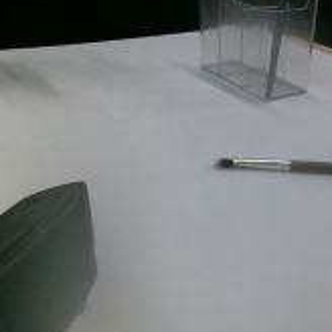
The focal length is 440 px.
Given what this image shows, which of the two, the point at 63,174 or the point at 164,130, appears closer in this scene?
the point at 63,174

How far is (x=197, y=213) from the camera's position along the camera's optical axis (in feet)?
0.868

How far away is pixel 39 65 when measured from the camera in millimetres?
534

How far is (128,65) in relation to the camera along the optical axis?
52.9 cm

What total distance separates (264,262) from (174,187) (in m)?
0.090

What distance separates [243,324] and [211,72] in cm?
34.5

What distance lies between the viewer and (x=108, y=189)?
0.295m

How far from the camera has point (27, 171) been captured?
1.058 ft

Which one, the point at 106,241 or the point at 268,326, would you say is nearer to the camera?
the point at 268,326

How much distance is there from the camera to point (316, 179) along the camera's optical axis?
288 millimetres

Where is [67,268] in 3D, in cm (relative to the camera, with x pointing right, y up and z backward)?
(-1.5, -1.7, -7.7)

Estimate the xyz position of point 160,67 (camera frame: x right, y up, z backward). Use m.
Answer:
(-0.003, 0.112, -0.517)

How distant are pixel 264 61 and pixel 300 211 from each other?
0.192 m

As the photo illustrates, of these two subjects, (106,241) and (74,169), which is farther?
(74,169)

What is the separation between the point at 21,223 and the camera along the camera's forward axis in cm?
7.2

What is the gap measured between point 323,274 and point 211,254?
0.192 feet

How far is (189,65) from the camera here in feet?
1.723

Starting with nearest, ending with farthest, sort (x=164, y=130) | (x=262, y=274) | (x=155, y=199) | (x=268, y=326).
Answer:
(x=268, y=326) < (x=262, y=274) < (x=155, y=199) < (x=164, y=130)

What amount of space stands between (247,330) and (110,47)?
19.07 inches

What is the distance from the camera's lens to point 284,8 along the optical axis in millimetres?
381

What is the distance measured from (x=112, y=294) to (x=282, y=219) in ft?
0.338

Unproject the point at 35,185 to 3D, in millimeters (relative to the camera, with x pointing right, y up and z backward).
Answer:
(-80, -12, -306)

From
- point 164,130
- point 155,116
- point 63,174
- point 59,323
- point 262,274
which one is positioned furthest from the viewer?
point 155,116
